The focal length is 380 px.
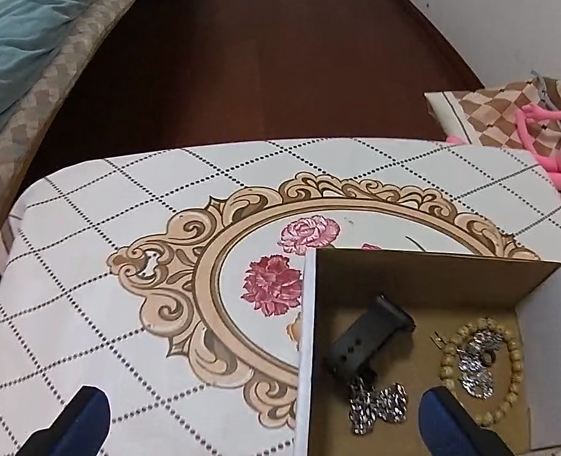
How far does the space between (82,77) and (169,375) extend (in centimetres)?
146.2

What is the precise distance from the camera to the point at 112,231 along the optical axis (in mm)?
303

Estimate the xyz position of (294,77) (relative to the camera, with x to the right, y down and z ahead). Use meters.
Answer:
(0.051, -0.505, 1.196)

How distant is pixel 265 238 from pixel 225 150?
10.9cm

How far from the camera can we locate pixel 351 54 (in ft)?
4.271

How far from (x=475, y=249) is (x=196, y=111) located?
0.984 metres

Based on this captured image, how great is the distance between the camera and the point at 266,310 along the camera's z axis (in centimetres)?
26.1

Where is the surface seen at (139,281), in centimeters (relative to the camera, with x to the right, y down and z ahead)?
(-10.8, 4.0, 27.5)

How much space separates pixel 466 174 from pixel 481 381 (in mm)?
200

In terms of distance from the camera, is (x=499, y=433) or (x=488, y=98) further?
(x=488, y=98)

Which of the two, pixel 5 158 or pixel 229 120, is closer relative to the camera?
pixel 5 158

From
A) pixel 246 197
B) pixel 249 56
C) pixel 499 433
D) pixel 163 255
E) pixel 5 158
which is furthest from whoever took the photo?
pixel 249 56

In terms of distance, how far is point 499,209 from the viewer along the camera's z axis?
313 mm

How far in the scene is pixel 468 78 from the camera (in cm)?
116.5

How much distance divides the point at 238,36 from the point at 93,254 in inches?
53.98

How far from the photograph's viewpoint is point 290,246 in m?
0.291

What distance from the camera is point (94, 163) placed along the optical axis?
35.5cm

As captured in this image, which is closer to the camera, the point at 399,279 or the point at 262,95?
the point at 399,279

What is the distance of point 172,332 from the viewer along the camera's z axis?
0.251 m

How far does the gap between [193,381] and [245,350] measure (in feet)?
0.134

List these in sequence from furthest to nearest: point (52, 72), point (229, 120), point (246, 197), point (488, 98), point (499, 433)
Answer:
1. point (229, 120)
2. point (488, 98)
3. point (52, 72)
4. point (246, 197)
5. point (499, 433)

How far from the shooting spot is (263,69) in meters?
1.232

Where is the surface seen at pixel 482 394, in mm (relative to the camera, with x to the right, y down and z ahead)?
(142, 110, 217)
